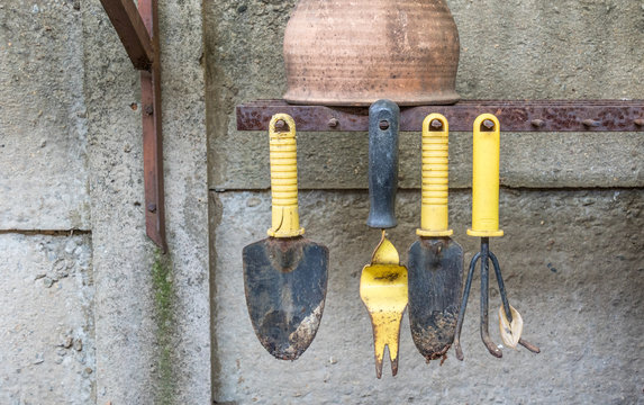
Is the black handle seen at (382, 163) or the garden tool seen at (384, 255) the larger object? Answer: The garden tool.
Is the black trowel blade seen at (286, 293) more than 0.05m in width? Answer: Yes.
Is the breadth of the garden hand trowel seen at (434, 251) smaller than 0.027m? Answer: No.
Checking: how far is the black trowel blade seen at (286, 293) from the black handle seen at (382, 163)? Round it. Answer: About 0.2m.
